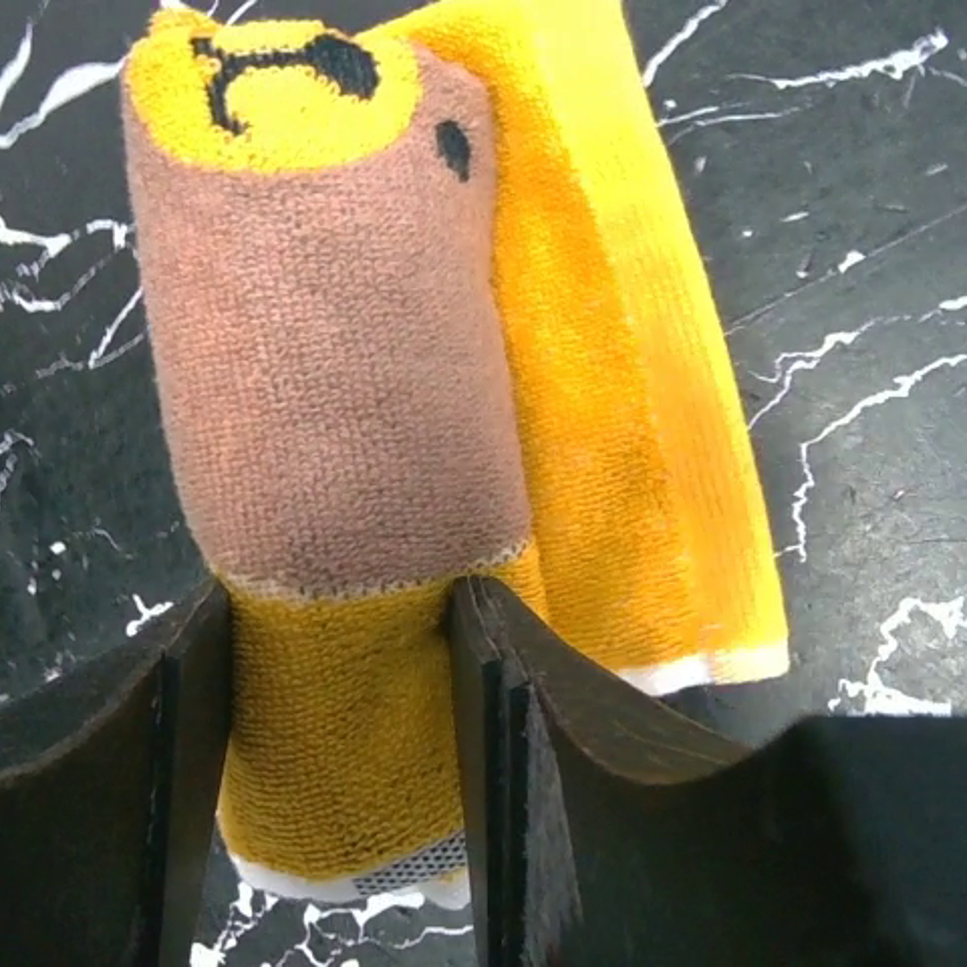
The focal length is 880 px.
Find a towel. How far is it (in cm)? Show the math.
Pixel: (448, 383)
Edge pixels: (176, 477), (736, 396)
Span in pixels = sqrt((736 - 176)^2 + (477 - 396)^2) = 566 px
Physical span: about 9.4 cm
Distance from the camera = focal length * physical span / span in pixels = 880 * 9.4 / 566 = 14.6 cm
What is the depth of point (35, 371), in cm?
22.1
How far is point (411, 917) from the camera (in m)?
0.185
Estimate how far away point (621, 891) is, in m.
0.060
